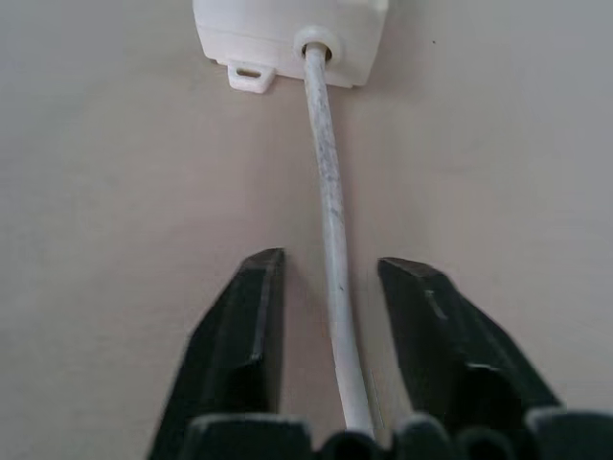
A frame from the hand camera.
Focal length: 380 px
Identify whichever of the spot at (397, 102) and the spot at (236, 275) lies farther from the camera. spot at (397, 102)
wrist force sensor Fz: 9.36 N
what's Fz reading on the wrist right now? Fz is reading 9.36 N.
Find the depth of the spot at (178, 181). Give it in centimetres. Round it. Just the number. 12
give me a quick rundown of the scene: A scuffed white cable runs down from a white plastic housing with a small slotted tab. Two dark gripper fingers sit open on either side of the cable. The background is a plain, pale beige-grey surface.
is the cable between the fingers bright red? no, it's white with grey scuffs
How far off is the point at (290, 37) from whoever took this picture in centimetres? Round it. Just the number. 13
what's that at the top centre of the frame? end of a white plastic housing
